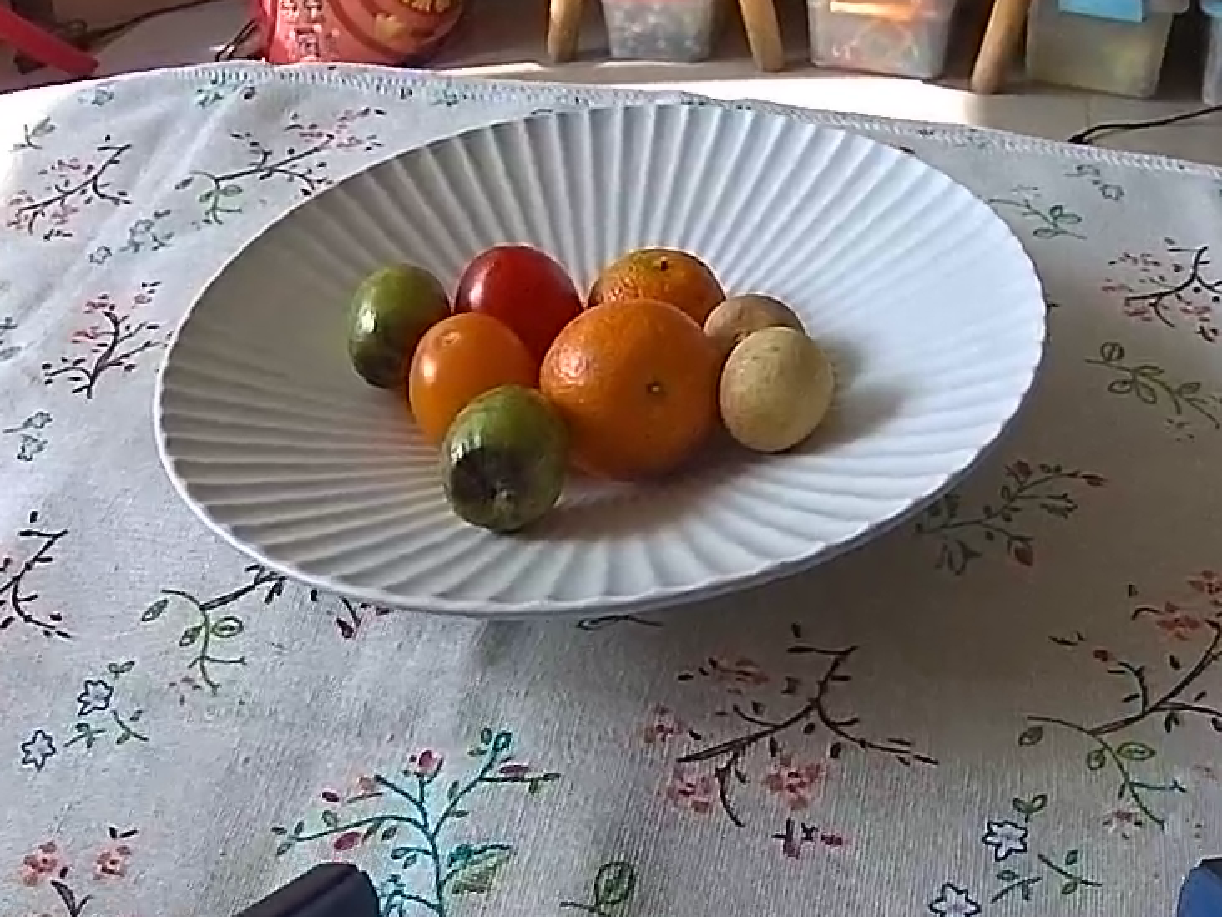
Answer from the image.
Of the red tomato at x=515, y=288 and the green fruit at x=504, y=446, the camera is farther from the red tomato.
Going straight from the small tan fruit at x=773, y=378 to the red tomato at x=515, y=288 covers 0.074 m.
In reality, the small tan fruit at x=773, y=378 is 0.024 m wide.
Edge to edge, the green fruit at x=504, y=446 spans 0.025 m.
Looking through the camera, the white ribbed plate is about 0.260 m away.
